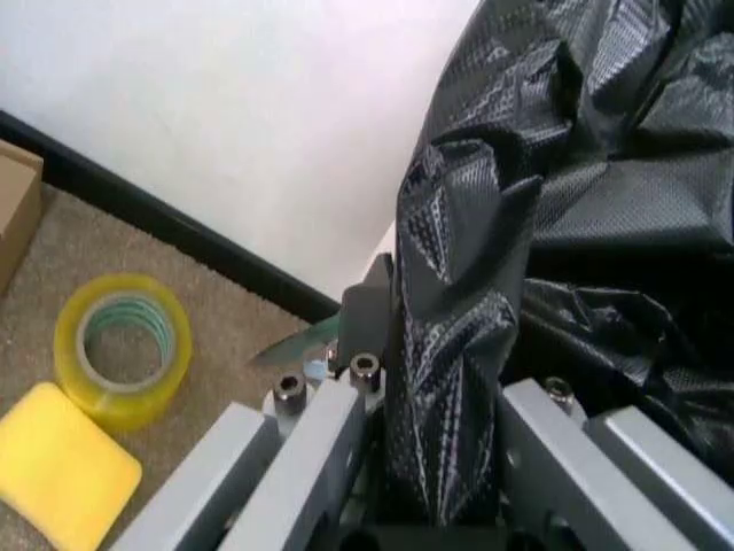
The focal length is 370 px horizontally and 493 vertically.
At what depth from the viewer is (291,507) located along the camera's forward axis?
61 mm

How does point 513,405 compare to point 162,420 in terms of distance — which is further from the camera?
point 162,420

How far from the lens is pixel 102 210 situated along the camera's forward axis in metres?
0.446

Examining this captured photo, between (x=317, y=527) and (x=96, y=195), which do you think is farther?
(x=96, y=195)

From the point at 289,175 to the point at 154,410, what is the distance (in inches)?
9.15

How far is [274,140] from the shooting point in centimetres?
39.5

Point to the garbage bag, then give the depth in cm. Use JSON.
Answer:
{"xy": [460, 346], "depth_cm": 8.3}

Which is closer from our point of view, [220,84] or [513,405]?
[513,405]

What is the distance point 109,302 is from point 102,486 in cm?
13.5

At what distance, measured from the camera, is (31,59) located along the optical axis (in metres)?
0.350

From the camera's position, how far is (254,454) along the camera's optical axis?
7.6cm

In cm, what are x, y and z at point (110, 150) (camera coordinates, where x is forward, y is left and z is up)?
(40.6, 28.0, 10.5)

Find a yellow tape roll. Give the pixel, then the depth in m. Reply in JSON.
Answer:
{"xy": [120, 350], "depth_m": 0.401}

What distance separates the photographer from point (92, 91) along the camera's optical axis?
367mm

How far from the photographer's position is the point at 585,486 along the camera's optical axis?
0.063 metres

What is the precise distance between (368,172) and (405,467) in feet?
1.158

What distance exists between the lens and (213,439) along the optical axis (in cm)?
7.4

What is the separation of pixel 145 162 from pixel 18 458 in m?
0.240

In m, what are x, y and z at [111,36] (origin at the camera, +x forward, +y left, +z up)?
(0.336, 0.231, 0.166)
